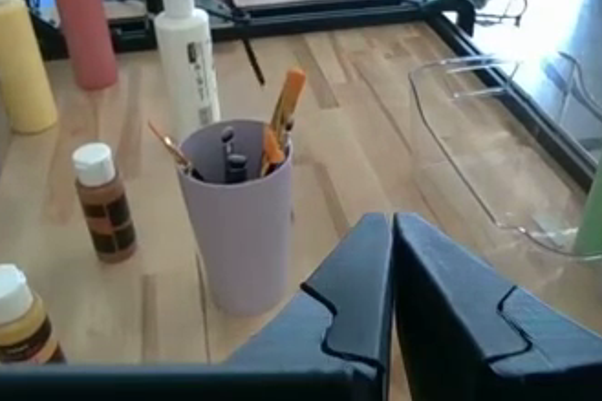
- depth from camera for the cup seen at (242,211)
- 379 millimeters
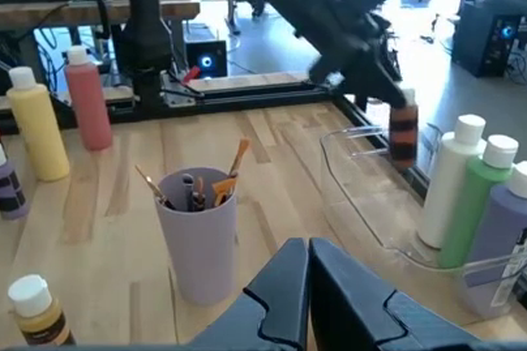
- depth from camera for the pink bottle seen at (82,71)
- 636 millimeters
